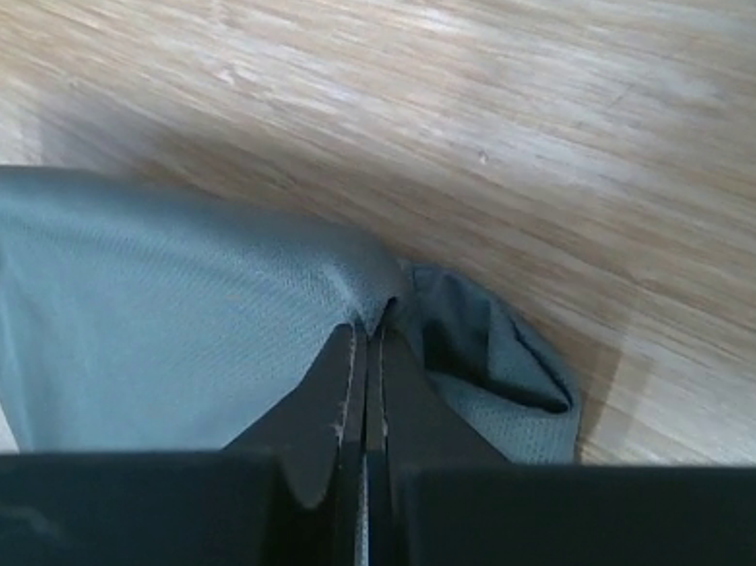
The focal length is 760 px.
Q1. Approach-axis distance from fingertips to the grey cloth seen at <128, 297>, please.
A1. Approx. 51 millimeters.

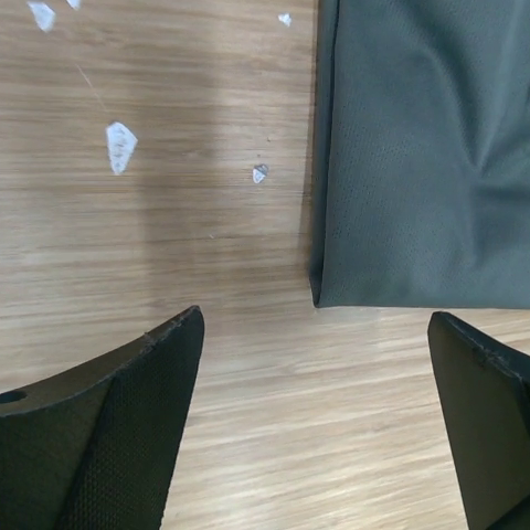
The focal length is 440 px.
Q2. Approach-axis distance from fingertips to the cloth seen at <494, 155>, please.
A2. Approx. 67 millimeters.

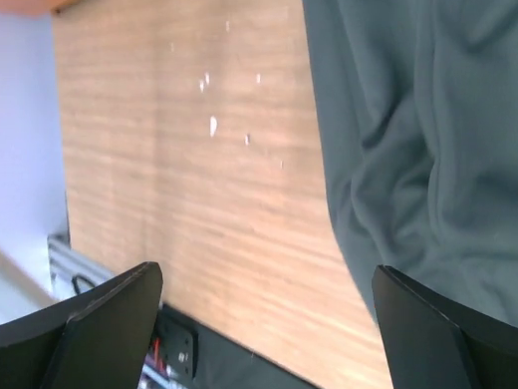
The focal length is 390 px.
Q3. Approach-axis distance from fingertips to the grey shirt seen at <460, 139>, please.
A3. Approx. 104 millimeters.

